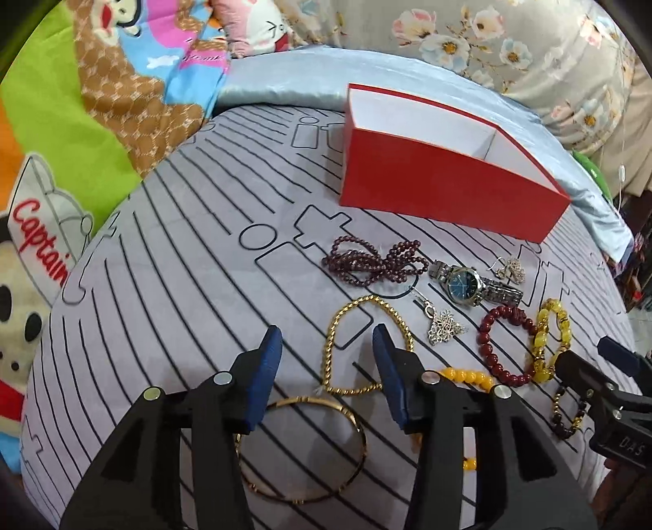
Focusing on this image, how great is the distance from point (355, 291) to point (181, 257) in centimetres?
11.5

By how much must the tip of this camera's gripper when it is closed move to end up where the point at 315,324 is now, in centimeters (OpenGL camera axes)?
(-0.6, 0.3, -0.1)

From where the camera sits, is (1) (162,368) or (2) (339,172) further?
(2) (339,172)

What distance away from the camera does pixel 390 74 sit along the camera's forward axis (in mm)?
511

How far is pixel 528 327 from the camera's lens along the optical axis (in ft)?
0.451

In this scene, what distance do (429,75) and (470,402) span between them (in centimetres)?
103.6

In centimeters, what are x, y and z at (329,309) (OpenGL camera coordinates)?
(0.2, -2.4, -13.8)

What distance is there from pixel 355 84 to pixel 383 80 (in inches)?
10.18

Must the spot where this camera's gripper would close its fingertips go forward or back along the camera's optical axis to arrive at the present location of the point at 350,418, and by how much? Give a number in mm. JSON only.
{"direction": "back", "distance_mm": 28}

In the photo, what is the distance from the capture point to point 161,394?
6.2 cm

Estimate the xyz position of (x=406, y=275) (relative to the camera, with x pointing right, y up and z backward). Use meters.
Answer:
(0.048, -0.006, -0.143)

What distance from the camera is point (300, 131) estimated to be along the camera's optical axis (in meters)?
0.278

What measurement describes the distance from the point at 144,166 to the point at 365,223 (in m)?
0.304

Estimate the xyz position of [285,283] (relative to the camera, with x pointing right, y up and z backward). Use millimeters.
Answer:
(-23, -11, -144)

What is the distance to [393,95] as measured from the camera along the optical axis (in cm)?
25.7

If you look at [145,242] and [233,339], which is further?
[145,242]

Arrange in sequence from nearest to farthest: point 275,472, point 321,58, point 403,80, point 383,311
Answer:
point 275,472, point 383,311, point 403,80, point 321,58

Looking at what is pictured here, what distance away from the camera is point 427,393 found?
0.225ft

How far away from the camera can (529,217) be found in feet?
0.570

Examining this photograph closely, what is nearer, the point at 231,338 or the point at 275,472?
the point at 275,472

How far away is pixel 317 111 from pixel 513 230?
0.306m

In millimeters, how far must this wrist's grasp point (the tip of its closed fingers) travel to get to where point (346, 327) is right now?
11

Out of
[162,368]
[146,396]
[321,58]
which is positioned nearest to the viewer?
[146,396]

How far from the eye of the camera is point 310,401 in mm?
106

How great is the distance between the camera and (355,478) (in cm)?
8.4

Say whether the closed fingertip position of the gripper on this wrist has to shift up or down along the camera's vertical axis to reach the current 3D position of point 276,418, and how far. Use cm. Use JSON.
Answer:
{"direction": "down", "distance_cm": 3.7}

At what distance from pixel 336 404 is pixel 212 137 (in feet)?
1.001
